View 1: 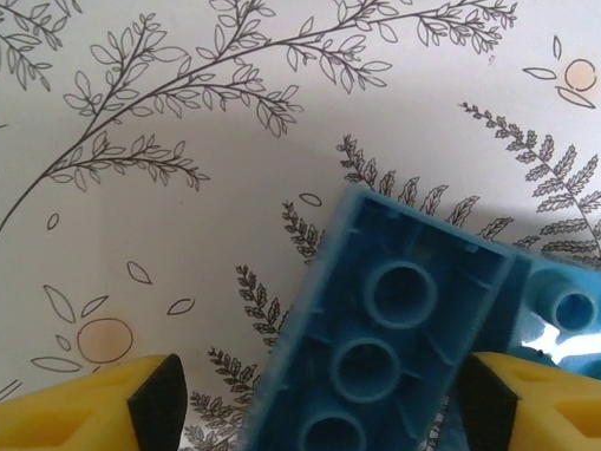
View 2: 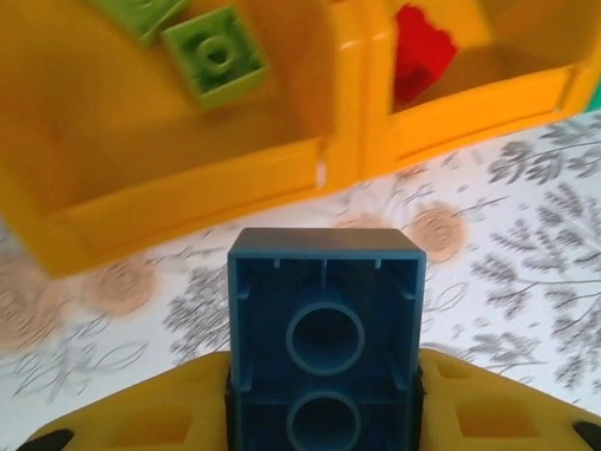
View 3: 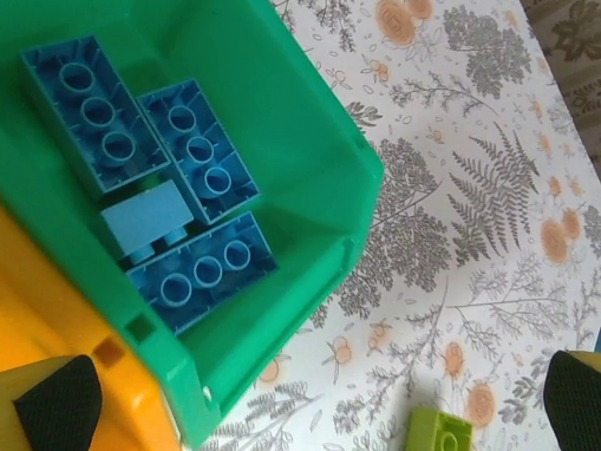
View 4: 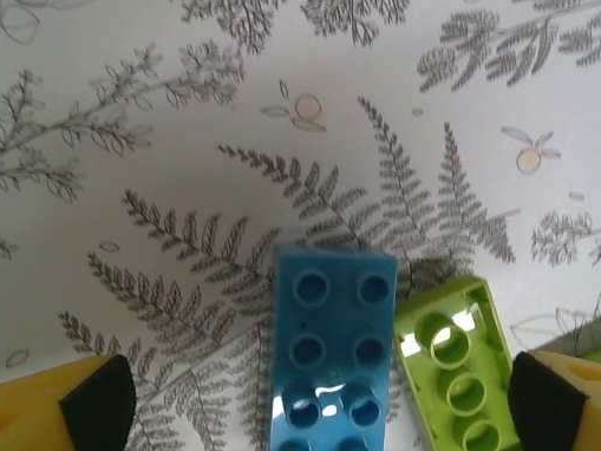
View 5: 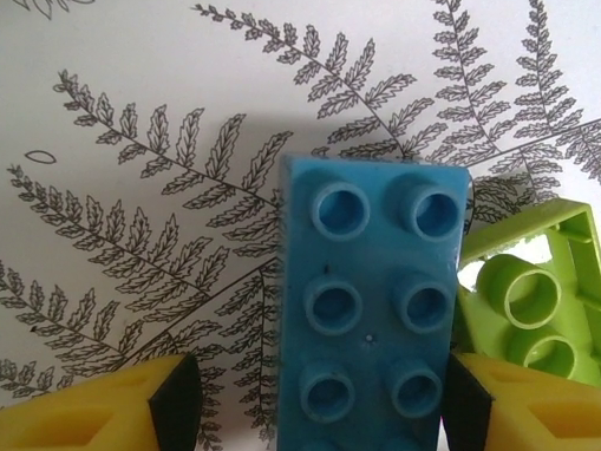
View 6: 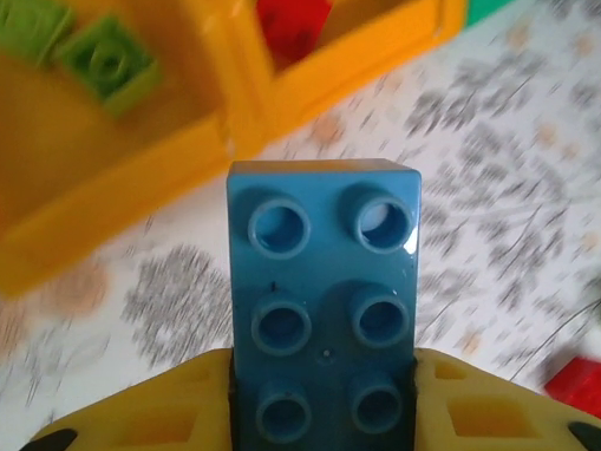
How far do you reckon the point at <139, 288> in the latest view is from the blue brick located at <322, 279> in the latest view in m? ~0.160 meters
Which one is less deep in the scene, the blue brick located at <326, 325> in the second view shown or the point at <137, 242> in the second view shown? the blue brick located at <326, 325> in the second view shown
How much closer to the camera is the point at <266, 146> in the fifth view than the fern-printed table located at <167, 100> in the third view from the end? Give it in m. 0.034 meters
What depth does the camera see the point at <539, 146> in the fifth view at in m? ~0.100 meters
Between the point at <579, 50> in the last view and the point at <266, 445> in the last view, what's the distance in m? ~0.307 meters
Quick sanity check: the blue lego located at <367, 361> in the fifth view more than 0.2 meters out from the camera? no
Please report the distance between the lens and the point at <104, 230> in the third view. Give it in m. ~0.176 meters
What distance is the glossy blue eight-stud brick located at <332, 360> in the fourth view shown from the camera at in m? ~0.122 meters
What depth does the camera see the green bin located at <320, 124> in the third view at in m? ~0.191 meters
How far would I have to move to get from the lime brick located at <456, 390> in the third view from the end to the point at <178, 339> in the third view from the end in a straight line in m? ~0.085 meters
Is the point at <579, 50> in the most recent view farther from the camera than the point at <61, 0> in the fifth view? yes
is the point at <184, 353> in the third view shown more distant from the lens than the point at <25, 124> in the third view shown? no
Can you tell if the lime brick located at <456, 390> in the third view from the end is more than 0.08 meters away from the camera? yes
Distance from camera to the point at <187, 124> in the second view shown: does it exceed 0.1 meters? yes
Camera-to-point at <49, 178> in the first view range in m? ~0.103 meters
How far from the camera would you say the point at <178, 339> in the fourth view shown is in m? ~0.134 meters
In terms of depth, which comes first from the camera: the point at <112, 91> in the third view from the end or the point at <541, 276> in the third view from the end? the point at <112, 91> in the third view from the end
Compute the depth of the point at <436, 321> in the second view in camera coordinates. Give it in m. ~0.221 meters
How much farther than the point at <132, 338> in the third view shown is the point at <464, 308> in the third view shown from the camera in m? ~0.196 meters
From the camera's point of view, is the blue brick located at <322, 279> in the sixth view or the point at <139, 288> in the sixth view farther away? the point at <139, 288> in the sixth view
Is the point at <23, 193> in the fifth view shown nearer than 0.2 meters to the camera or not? yes
